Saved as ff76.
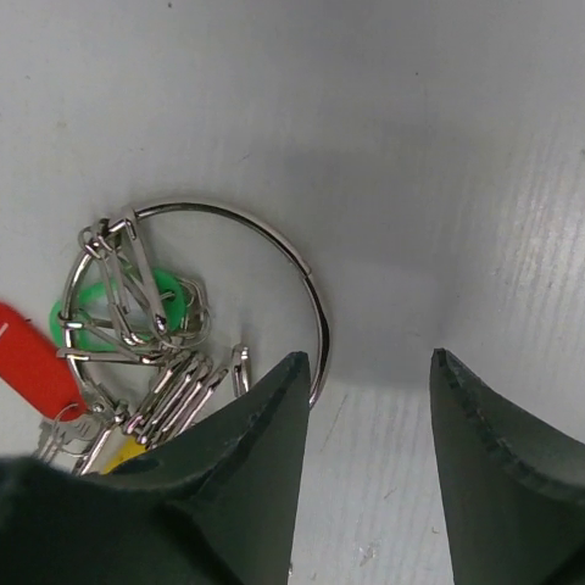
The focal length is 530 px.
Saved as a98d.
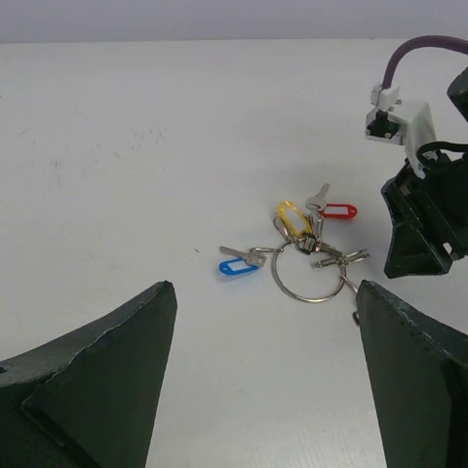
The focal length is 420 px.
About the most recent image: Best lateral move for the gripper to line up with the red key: right.
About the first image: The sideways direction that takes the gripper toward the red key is left.
